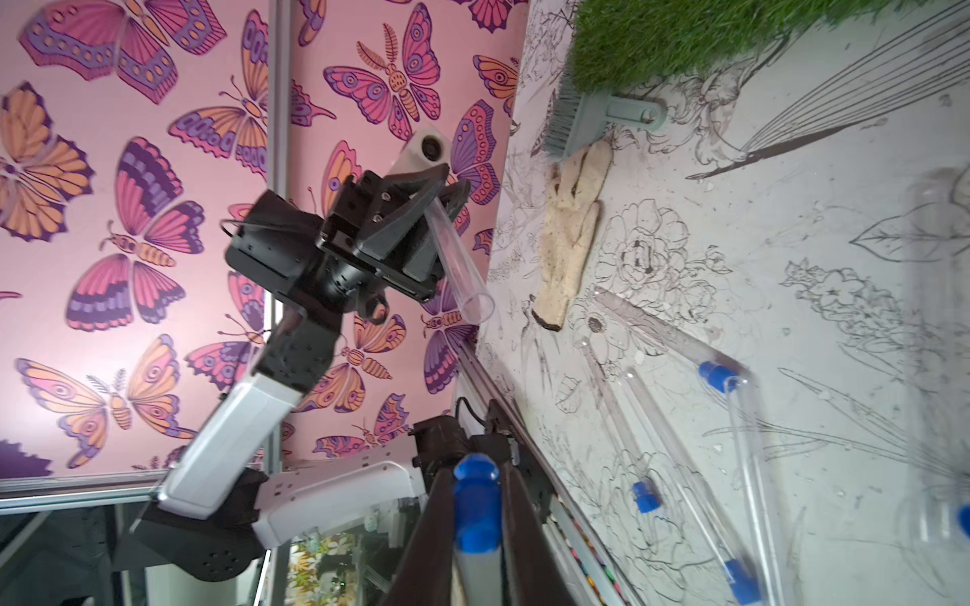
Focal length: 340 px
From this vantage point, how far off is the stubby blue stopper @ 476,472? Roughly is fine.
=> 9 cm
What does the stubby blue stopper @ 476,472 measure across? Roughly is fine.
=> 1 cm
Now find how far the stubby blue stopper @ 476,472 is from the test tube @ 618,427. Roughly is fine.
=> 29 cm
